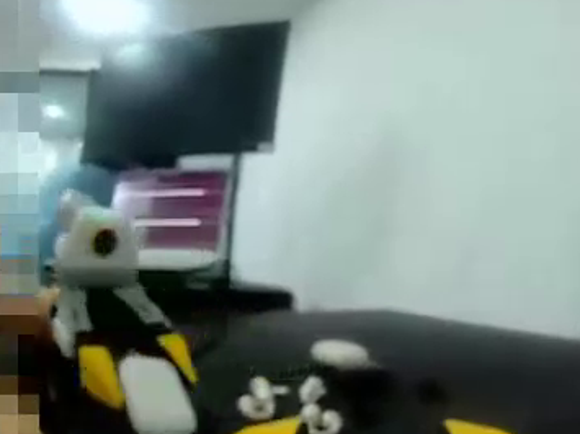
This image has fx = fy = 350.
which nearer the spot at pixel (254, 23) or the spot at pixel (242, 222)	The spot at pixel (254, 23).
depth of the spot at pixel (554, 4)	18.5 inches.
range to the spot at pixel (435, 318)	28.0 inches.
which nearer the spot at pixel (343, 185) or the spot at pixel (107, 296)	The spot at pixel (107, 296).
